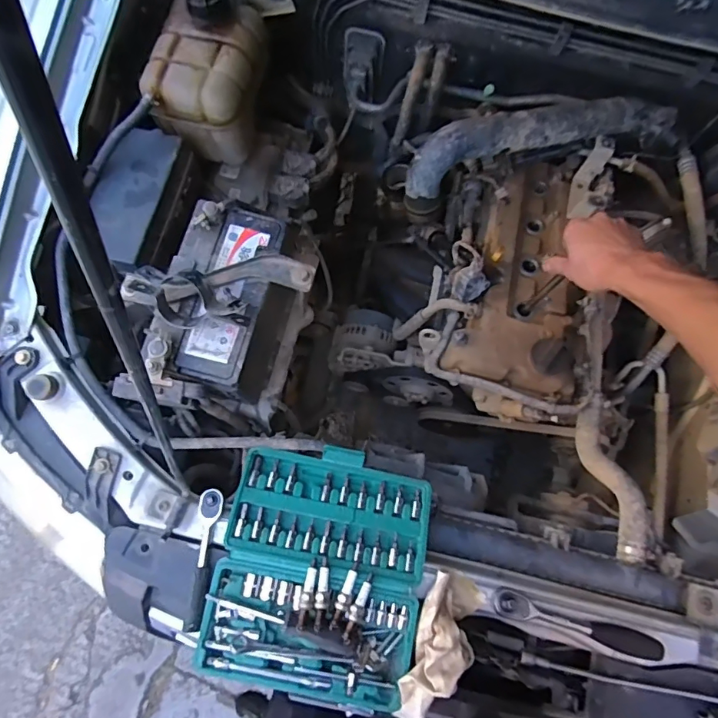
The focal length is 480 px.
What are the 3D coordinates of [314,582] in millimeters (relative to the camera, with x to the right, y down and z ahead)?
(-50, 250, 536)

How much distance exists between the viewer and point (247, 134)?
2.484 feet

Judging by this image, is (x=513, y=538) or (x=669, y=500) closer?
(x=513, y=538)

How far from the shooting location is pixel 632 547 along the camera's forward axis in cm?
63.3

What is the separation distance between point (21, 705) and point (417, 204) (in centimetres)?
170.1

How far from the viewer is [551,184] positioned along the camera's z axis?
868 mm

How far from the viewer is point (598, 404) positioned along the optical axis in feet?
2.577

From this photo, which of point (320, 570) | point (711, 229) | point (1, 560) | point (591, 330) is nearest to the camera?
point (320, 570)

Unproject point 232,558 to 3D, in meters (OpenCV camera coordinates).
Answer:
(-0.145, 0.229, 0.550)

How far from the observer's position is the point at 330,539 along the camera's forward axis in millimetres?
570

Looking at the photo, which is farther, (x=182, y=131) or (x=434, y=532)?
(x=182, y=131)

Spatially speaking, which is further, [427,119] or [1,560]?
[1,560]

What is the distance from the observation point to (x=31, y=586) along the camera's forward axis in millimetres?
1463

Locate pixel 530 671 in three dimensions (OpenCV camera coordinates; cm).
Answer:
(21.1, 38.3, 58.7)

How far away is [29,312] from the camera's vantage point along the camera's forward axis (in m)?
0.600

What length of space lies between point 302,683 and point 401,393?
1.759ft

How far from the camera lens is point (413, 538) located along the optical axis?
0.581 meters

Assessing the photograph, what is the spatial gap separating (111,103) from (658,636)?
39.87 inches

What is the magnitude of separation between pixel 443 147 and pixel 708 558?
0.900 meters

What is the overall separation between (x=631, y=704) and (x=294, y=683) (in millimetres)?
402

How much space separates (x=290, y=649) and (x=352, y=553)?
0.122m

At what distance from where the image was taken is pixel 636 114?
79.9 cm

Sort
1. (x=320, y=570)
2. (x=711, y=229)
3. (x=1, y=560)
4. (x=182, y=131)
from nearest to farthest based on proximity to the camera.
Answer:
1. (x=320, y=570)
2. (x=182, y=131)
3. (x=711, y=229)
4. (x=1, y=560)
